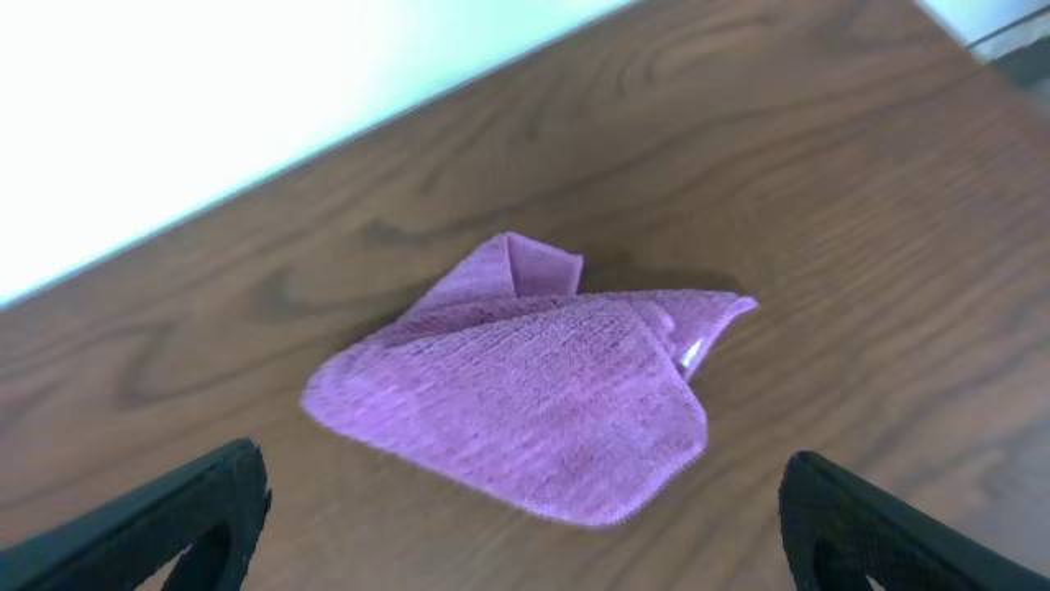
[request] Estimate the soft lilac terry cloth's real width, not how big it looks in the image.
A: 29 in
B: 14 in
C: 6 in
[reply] C: 6 in
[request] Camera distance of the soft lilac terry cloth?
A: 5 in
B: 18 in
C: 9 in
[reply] C: 9 in
